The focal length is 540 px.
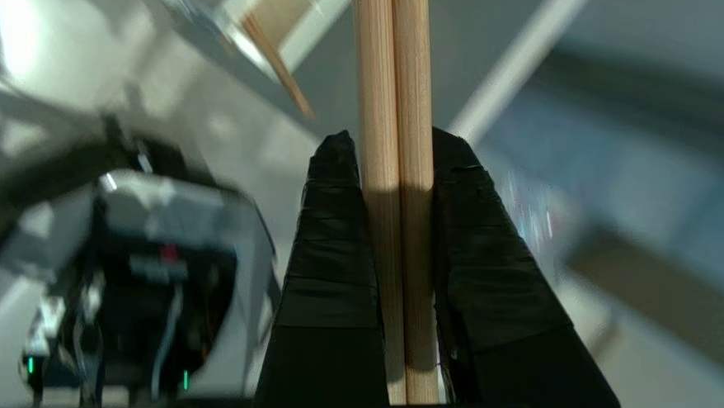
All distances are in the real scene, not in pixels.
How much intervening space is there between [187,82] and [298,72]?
592 millimetres

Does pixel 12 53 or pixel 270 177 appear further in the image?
pixel 270 177

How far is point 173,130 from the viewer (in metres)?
1.051

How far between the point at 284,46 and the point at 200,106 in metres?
0.614

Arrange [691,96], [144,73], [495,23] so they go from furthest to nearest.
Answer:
1. [144,73]
2. [691,96]
3. [495,23]

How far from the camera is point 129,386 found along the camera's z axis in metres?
0.932

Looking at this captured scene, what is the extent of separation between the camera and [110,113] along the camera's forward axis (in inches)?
38.38

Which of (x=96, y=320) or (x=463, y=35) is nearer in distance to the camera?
(x=463, y=35)

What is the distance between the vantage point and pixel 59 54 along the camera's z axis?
88.7 cm

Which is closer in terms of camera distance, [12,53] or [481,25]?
[481,25]

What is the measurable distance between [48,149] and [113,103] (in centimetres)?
14.2

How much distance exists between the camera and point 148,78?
98.2 centimetres

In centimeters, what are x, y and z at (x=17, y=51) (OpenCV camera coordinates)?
(-57.2, -25.2, 85.4)

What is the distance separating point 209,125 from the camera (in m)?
1.085

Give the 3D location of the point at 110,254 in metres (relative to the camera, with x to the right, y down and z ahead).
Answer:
(-0.403, 0.081, 0.847)

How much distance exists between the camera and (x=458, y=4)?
1.453ft

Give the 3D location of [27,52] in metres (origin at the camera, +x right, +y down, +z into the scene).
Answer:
(-0.559, -0.253, 0.861)

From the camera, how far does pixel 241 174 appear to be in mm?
1176

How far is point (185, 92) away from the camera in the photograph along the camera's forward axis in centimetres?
103.0

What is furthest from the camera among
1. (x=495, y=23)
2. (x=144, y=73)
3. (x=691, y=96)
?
(x=144, y=73)

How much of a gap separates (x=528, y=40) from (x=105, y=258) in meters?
0.732

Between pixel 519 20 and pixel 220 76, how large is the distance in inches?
30.62

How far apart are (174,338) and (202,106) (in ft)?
1.480
